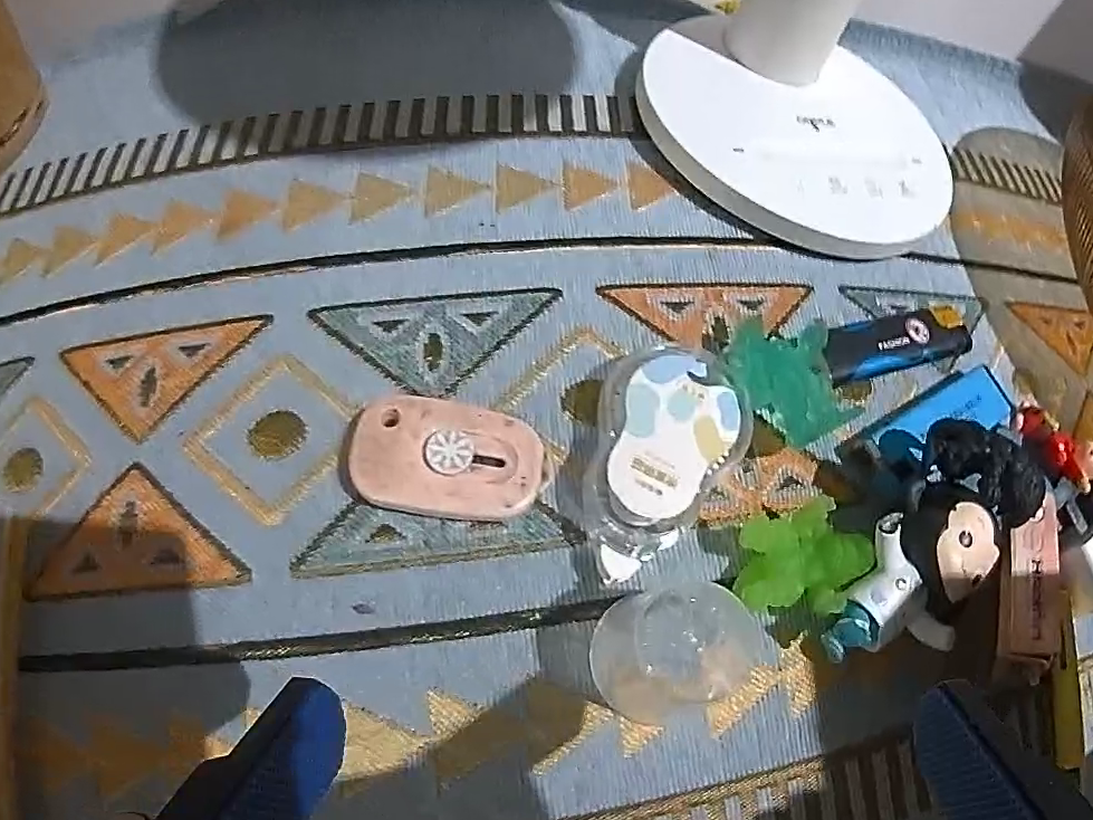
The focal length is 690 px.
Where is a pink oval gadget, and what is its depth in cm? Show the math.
Location: (419, 454)
Edge pixels: (348, 445), (543, 473)
Span in the image = sqrt((543 - 348)^2 + (473 - 445)^2) = 197 px
Actual span: about 5.8 cm
Depth = focal length * actual span / span in the image = 690 * 5.8 / 197 = 20.3 cm
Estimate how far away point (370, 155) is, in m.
0.235
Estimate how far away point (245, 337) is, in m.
0.201
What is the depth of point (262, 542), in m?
0.182
